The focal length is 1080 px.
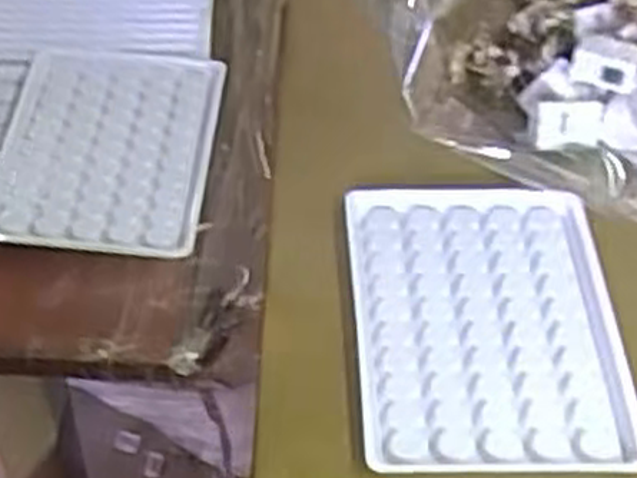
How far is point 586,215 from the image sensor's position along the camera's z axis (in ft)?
1.391

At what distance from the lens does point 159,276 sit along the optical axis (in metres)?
0.458

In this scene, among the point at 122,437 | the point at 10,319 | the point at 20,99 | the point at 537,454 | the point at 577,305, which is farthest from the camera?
the point at 122,437

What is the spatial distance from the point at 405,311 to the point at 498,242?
5.3 cm

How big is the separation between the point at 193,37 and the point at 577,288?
23.0cm

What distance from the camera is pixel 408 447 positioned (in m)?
0.360

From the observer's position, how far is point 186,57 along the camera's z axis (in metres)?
0.526

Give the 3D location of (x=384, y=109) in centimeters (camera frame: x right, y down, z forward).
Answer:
(2.5, -5.0, 42.4)

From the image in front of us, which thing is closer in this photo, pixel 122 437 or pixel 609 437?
pixel 609 437

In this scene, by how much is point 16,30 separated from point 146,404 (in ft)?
2.327

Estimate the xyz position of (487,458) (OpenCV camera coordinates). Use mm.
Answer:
(56, 73, 358)

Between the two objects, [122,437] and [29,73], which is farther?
[122,437]

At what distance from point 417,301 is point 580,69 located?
127 mm

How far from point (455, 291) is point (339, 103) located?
0.103 m

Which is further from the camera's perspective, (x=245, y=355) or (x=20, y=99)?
(x=20, y=99)

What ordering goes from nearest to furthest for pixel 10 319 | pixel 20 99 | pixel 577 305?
pixel 577 305
pixel 10 319
pixel 20 99

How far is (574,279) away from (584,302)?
0.010 meters

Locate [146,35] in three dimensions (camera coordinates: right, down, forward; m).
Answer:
(-0.083, -0.098, 0.523)

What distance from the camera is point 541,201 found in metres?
0.436

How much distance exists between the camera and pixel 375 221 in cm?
42.9

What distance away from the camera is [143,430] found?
1.205 m

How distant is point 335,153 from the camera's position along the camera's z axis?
451 millimetres

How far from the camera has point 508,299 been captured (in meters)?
0.405
